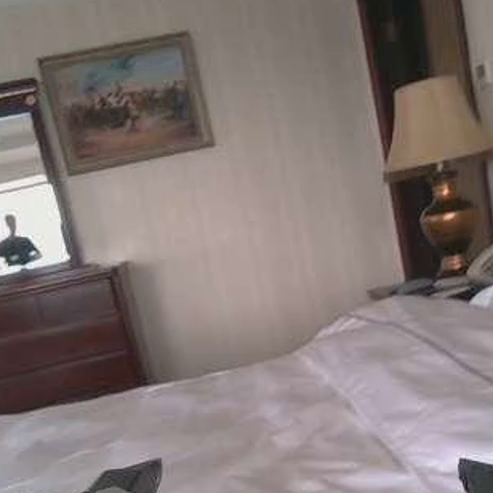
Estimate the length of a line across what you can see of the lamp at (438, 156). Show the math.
Real span ≈ 57.6 cm
Opposite edges: (402, 87), (474, 226)
Span in the image = √((474 - 402)² + (226 - 87)²) = 157 px
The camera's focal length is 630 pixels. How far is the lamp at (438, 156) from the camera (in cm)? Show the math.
Distance = focal length × real span / span in the image = 630 × 57.6 / 157 = 231.1 cm
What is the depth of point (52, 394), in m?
3.061
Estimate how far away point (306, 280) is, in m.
3.680
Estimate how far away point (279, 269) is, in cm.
364.4
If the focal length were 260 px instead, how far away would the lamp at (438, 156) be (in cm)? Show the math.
Distance = focal length × real span / span in the image = 260 × 57.6 / 157 = 95.4 cm
